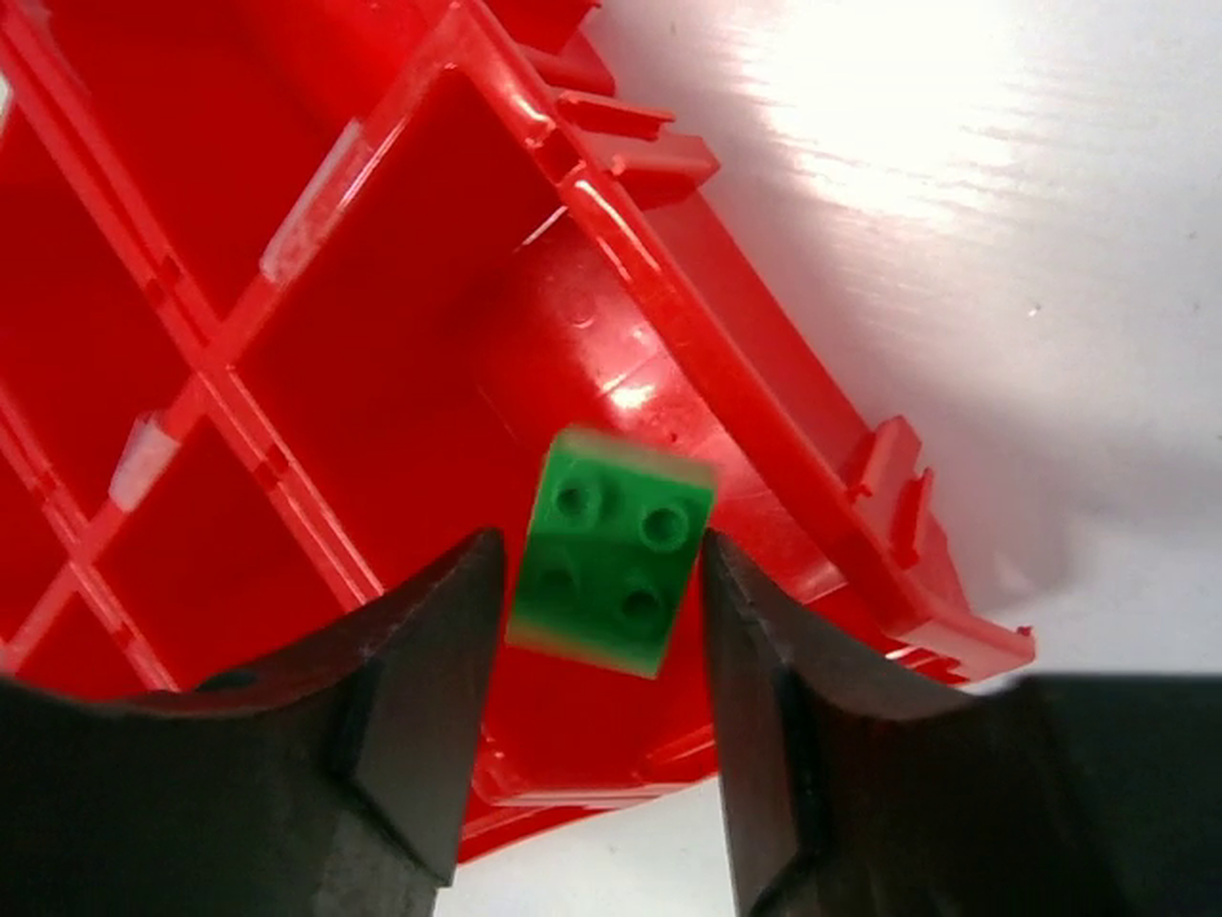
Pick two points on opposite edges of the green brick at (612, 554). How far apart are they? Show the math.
True size ≈ 3.1 cm
Edges: (528, 531), (690, 576)
Apparent size = √((690 − 528)² + (576 − 531)²) = 168 px
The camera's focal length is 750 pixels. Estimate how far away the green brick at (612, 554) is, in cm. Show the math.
Distance from the camera = focal length × true size / apparent size = 750 × 3.1 / 168 = 13.8 cm
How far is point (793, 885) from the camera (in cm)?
7.3
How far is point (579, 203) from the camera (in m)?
0.13
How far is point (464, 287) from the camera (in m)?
0.23
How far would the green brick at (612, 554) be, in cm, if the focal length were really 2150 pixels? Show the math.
Distance from the camera = focal length × true size / apparent size = 2150 × 3.1 / 168 = 39.7 cm
